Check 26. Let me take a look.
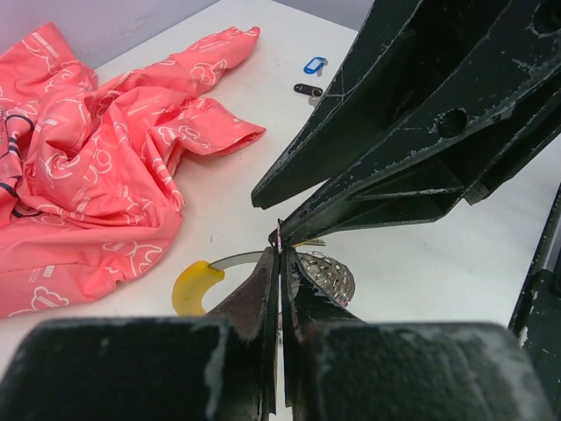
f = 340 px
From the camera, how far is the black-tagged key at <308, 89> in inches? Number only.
21.5
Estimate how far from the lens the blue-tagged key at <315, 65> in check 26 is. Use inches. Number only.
23.0
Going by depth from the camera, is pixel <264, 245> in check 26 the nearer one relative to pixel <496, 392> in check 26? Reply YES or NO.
NO
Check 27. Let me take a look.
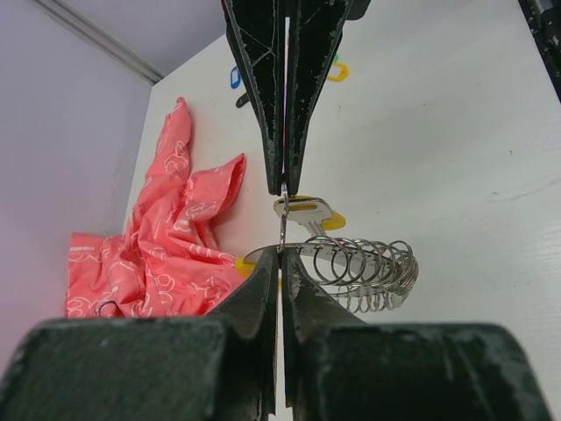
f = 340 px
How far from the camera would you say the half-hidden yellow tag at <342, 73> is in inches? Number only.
17.9
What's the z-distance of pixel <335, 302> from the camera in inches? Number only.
3.5
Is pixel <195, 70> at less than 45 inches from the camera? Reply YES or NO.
YES
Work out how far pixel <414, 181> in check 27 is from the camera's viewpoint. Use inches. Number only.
13.6
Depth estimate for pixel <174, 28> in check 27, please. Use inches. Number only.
29.6
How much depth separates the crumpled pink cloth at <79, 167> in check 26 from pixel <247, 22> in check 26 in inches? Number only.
12.8
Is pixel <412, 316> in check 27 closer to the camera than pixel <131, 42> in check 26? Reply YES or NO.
YES
